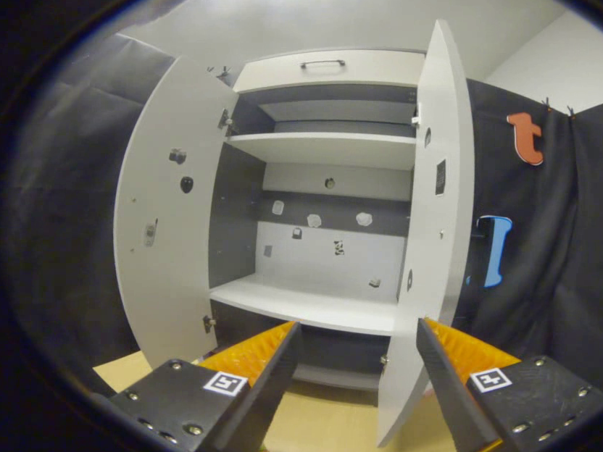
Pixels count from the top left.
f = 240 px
Q1. What's the distance to the spot at (380, 157) from the camera position in cm?
A1. 54.3 cm

Q2. Where along the depth axis is the spot at (365, 245), counting from the camera in cm?
A2. 69.1 cm

Q3. What is the distance between the camera and the spot at (532, 236) in cm?
A3. 56.8 cm

Q4. How far does the camera sit from the spot at (306, 145) in cm?
A4. 53.5 cm

Q5. What distance is the spot at (216, 245) from the camera at in cm?
A5. 59.5 cm

